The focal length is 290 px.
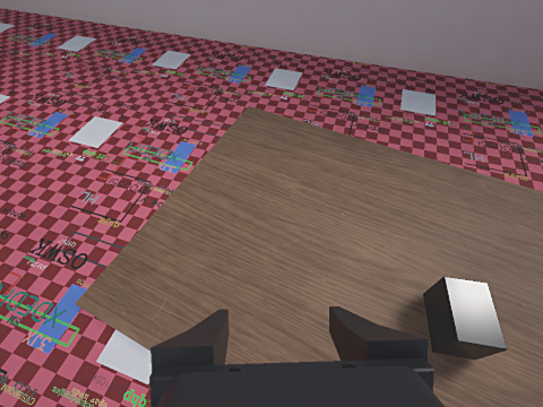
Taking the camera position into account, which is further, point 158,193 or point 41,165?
point 41,165

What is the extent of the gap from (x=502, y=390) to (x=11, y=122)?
0.673 m

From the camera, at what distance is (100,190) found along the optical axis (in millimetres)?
358

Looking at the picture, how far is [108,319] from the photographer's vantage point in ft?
0.864

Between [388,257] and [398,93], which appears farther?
[398,93]

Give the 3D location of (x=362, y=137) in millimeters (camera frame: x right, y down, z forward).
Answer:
(129, -95, 424)

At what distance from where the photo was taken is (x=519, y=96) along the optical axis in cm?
48.9

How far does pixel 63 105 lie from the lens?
463mm

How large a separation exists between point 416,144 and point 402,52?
0.267m

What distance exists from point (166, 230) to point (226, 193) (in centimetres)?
8.2

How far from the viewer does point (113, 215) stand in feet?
1.100

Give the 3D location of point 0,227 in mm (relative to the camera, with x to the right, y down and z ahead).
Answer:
(-310, 28, 322)

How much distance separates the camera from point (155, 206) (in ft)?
1.129

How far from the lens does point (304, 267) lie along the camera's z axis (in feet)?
0.980

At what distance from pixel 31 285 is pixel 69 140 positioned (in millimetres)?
222

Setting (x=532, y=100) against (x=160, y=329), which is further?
(x=532, y=100)

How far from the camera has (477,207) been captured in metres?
0.349
